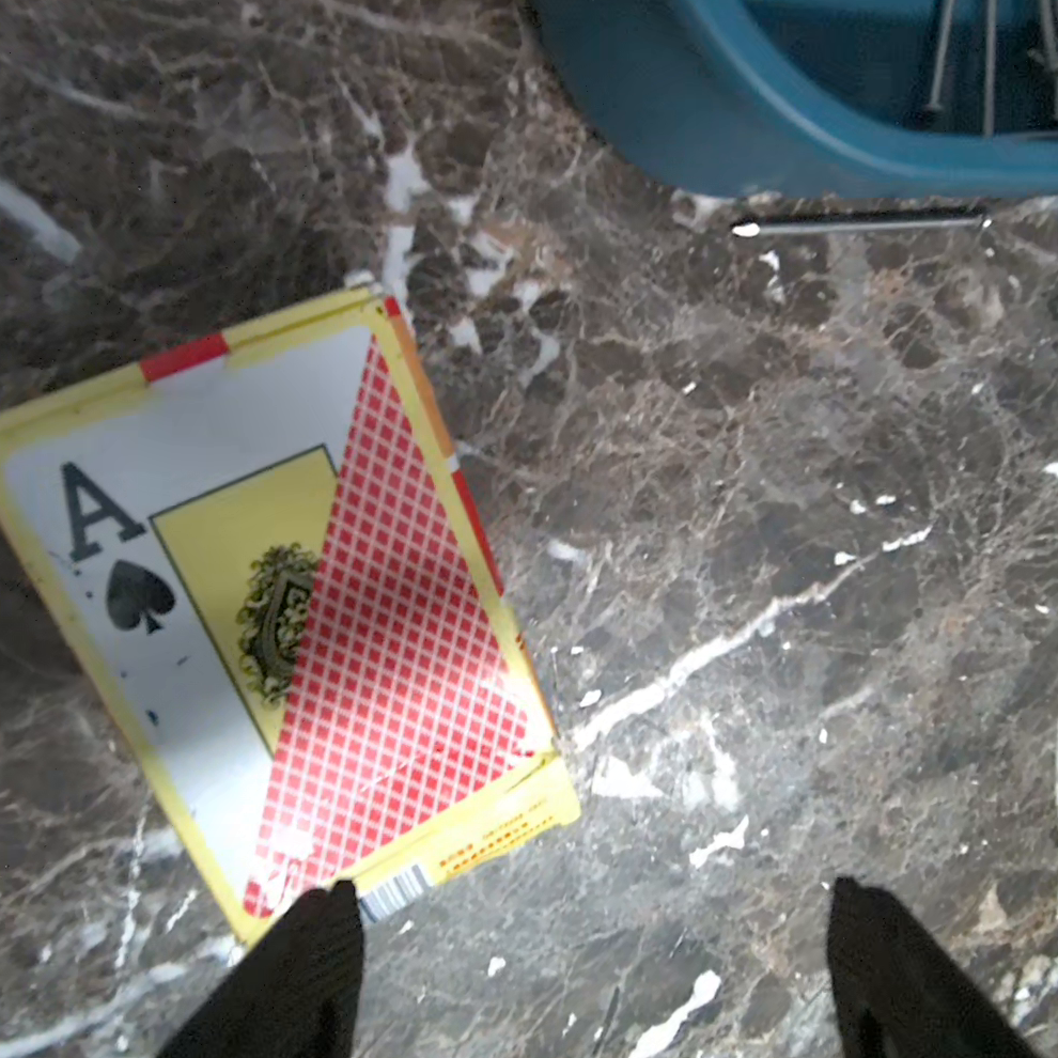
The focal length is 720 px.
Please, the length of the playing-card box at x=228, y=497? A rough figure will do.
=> 10 centimeters.
